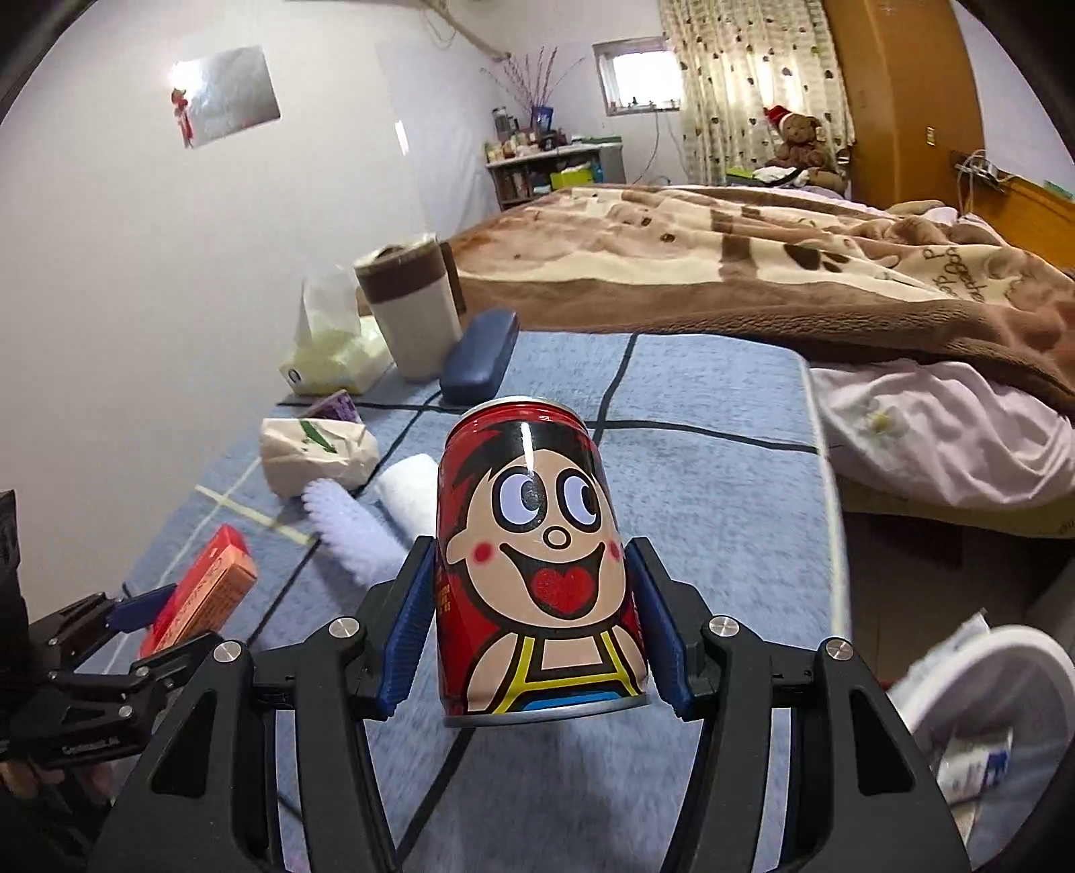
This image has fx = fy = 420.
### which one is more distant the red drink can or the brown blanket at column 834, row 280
the brown blanket

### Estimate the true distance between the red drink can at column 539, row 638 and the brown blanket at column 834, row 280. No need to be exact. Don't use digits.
seventy-four centimetres

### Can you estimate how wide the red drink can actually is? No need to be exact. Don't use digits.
five centimetres

